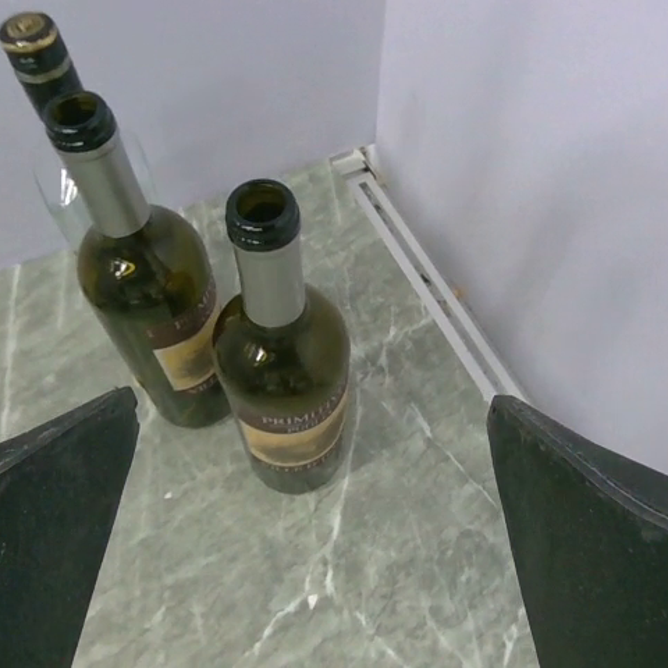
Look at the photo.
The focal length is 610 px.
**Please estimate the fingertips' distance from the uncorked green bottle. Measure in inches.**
6

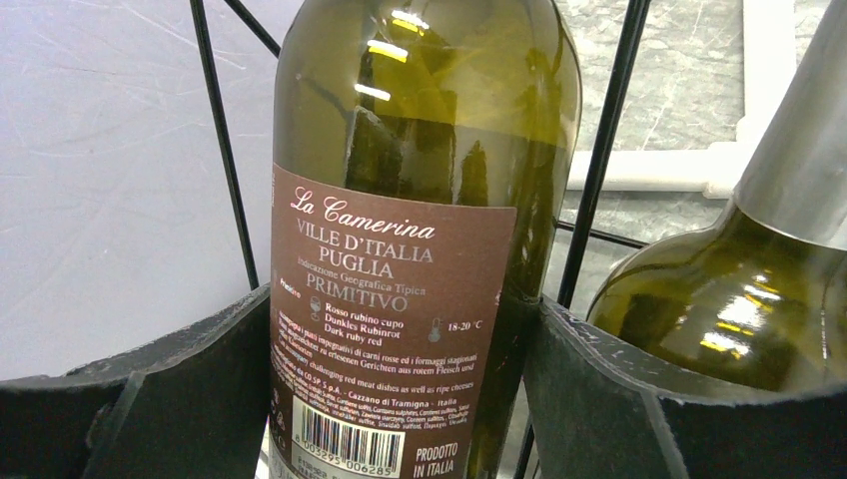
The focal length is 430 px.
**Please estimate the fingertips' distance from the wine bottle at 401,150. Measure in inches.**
3

